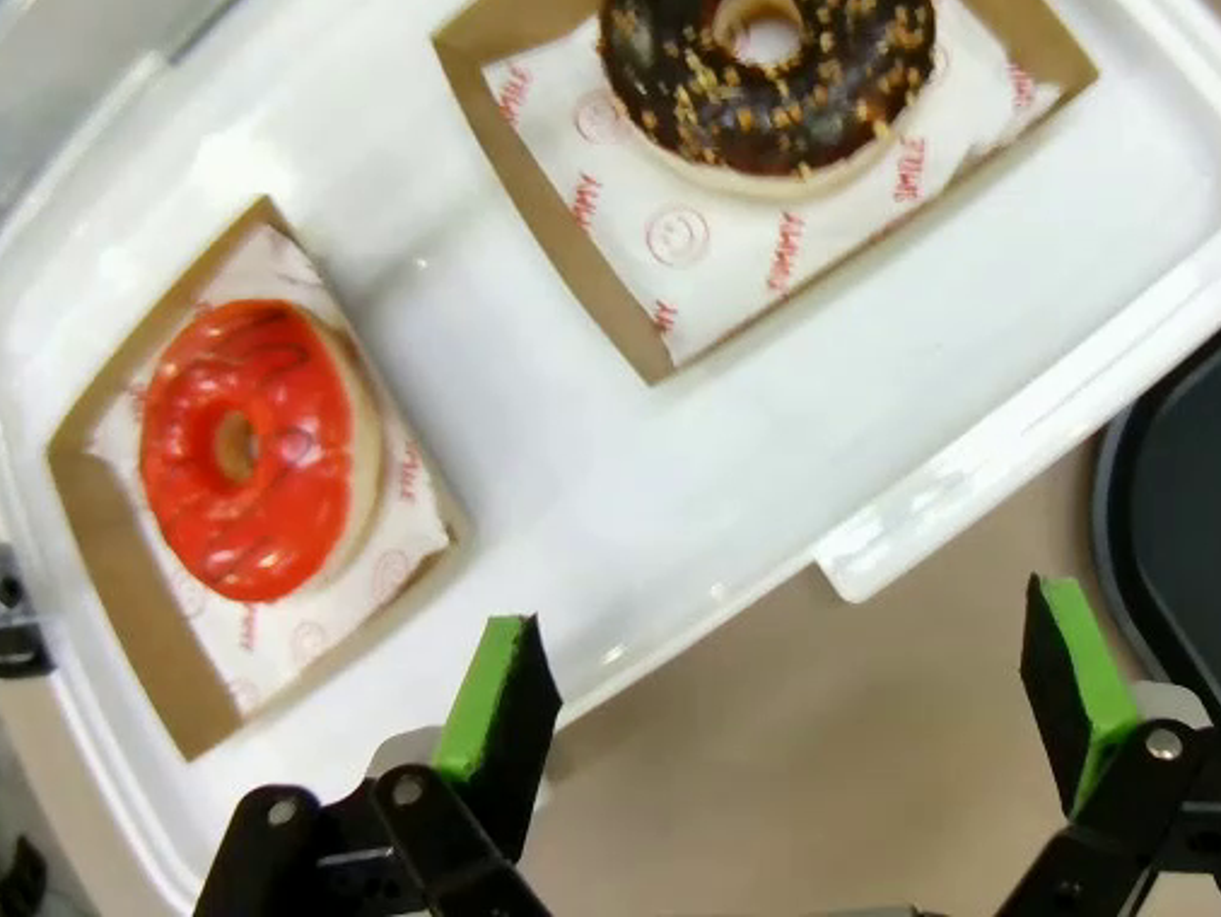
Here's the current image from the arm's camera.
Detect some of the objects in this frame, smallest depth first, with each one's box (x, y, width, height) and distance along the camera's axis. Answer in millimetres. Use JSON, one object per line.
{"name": "red donut", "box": [140, 299, 241, 304], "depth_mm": 230}
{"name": "cardboard box", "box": [48, 200, 420, 560], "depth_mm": 251}

